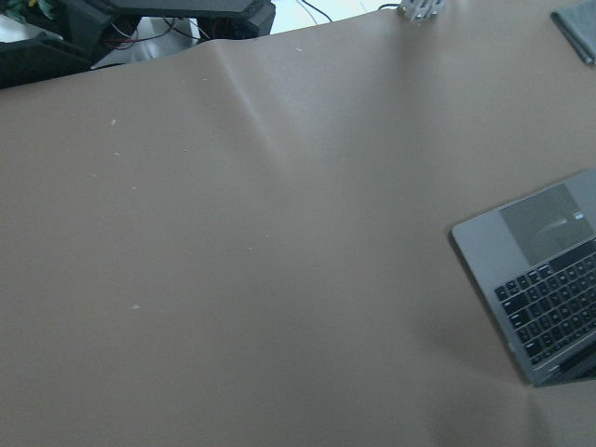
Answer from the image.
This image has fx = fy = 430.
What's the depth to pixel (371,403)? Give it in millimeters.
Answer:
around 467 mm
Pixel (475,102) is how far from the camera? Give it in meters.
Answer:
around 0.668 m
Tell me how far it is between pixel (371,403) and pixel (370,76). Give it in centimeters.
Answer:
around 44.3 cm
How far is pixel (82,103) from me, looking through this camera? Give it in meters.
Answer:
around 0.508 m
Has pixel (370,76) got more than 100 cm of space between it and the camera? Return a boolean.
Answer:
false
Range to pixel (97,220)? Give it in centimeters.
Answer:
around 46.4 cm
